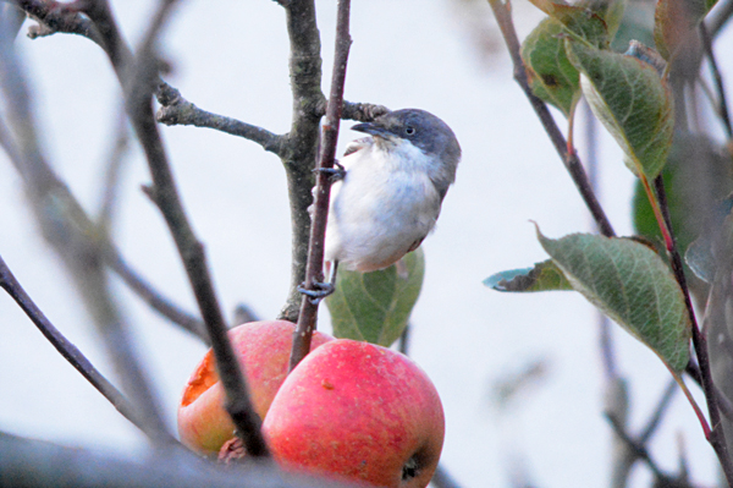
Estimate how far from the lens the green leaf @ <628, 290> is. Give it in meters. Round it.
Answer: 0.42 meters
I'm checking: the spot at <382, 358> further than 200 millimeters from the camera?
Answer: yes
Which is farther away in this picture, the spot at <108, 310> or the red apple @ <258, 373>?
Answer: the red apple @ <258, 373>
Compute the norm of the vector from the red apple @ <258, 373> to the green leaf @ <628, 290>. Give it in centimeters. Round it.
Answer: 15 centimeters
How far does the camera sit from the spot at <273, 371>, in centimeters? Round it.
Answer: 46 centimeters
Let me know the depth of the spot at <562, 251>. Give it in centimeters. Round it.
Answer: 42 centimeters
